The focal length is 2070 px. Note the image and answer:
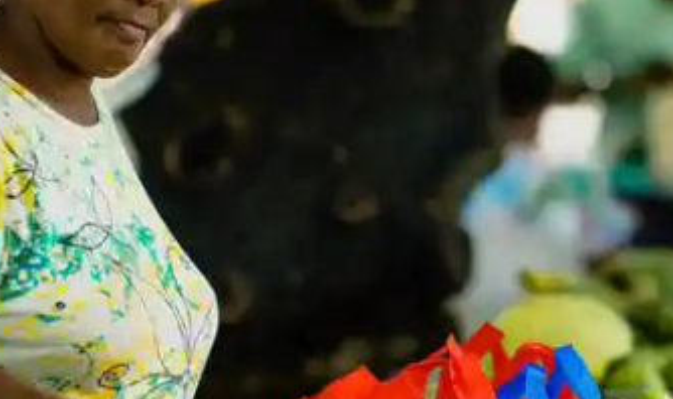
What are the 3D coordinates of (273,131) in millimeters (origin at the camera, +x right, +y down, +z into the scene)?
(-158, -168, 5147)

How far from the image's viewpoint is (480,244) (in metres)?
7.53

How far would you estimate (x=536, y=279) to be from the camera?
5847mm

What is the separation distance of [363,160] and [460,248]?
0.36 metres

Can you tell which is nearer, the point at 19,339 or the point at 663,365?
the point at 19,339

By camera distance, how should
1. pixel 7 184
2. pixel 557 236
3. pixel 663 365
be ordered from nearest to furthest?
pixel 7 184, pixel 663 365, pixel 557 236

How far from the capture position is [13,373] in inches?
104

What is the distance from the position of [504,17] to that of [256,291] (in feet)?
3.18

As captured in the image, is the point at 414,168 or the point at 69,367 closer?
the point at 69,367

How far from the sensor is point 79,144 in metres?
2.76

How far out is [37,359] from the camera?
2.66 meters

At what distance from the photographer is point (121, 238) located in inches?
108

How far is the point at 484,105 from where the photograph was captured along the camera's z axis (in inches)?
209

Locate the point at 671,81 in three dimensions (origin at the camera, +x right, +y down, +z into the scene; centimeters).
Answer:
(155, -54, 948)

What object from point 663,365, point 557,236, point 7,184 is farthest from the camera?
point 557,236

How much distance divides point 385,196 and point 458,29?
467 millimetres

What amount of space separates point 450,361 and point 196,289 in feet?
1.22

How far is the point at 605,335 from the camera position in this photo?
16.5 ft

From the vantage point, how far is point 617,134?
924cm

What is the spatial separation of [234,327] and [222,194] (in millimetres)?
330

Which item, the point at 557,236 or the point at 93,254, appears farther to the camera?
the point at 557,236

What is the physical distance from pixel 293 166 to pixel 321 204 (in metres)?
0.12

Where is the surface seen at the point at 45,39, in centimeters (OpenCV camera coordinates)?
(-38, -21, 274)
